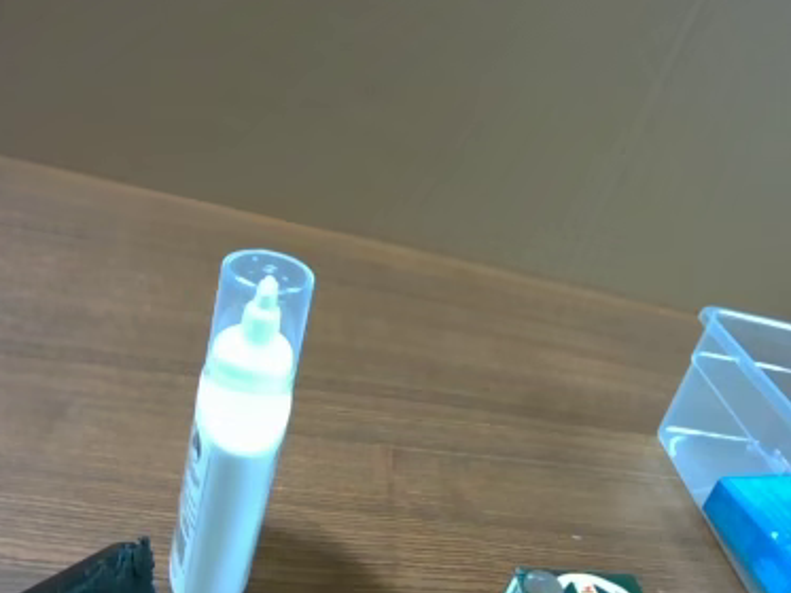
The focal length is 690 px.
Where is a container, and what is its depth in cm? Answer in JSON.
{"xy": [789, 407], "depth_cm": 37.3}
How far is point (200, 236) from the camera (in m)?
0.521
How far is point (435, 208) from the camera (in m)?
0.608
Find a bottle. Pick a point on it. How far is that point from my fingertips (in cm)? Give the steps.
Where the fingertips would meet: pixel (485, 577), depth ≈ 9.5 cm
Bottle: pixel (242, 414), depth ≈ 21.9 cm
Ahead = object depth - fingertip depth = 21.9 - 9.5 = 12.4 cm
Right of the fingertips ≈ -7.8 cm
Down from the fingertips ≈ -0.8 cm
Distance = √(ahead² + right² + down²) = √(12.4² + (-7.8)² + (-0.8)²) = 14.7 cm
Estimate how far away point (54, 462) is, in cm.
30.3
